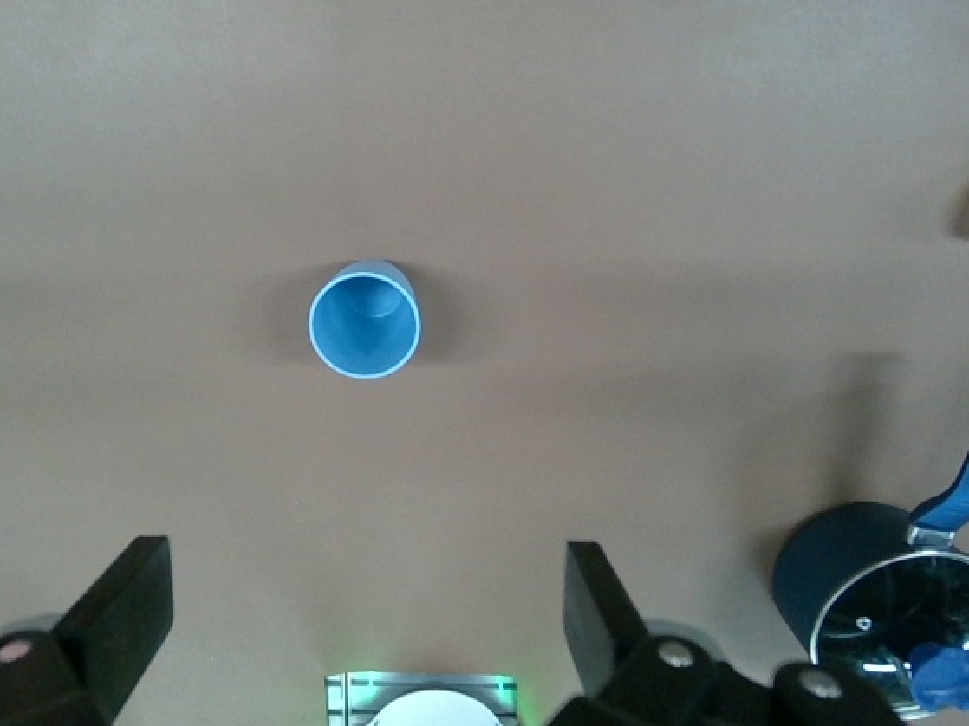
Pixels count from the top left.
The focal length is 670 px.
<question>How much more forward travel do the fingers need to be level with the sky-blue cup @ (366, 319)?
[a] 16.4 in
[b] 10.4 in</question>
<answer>[a] 16.4 in</answer>
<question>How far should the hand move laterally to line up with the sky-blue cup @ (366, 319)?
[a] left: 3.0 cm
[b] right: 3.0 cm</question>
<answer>[a] left: 3.0 cm</answer>
